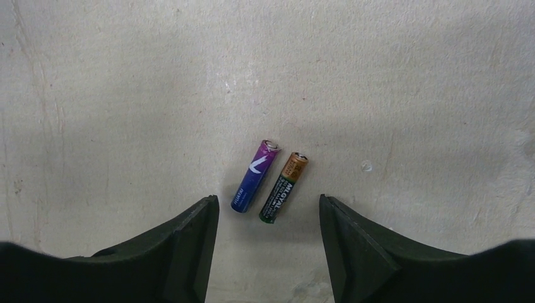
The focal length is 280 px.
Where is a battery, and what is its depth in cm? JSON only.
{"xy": [298, 161], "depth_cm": 14.1}
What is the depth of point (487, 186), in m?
0.14
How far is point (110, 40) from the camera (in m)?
0.15
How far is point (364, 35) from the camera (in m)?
0.13
